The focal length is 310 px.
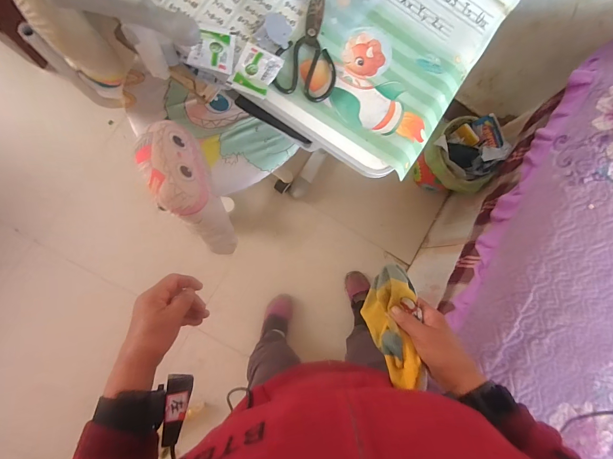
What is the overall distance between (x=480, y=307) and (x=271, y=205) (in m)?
0.755

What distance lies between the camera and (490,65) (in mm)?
1089

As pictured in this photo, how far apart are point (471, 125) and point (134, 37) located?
1064 mm

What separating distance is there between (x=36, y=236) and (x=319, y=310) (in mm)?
1019

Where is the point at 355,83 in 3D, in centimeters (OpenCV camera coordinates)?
(8.6, -25.9, 55.9)

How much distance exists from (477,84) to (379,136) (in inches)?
35.01

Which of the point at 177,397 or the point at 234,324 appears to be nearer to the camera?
the point at 177,397

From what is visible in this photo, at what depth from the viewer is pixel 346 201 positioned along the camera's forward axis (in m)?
1.247

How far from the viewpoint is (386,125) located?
0.559m

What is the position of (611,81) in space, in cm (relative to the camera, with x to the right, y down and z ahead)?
(70.8, -34.3, 73.6)

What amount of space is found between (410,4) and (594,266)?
65.4cm

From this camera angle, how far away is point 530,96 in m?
1.078

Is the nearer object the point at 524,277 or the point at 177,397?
the point at 177,397

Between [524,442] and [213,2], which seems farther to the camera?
[213,2]

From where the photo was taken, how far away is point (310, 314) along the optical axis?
3.797ft

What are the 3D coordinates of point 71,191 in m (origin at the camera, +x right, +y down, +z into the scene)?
(-0.820, -0.132, 1.090)

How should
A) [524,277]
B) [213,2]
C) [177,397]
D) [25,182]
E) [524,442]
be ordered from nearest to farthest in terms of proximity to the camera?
[524,442] < [177,397] < [213,2] < [524,277] < [25,182]

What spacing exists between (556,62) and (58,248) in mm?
1780

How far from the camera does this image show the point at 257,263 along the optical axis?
1.168 meters

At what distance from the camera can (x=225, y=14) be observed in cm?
53.6

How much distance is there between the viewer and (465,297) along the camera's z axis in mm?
697

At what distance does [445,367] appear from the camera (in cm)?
35.8

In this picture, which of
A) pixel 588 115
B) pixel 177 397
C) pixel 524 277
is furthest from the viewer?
pixel 588 115
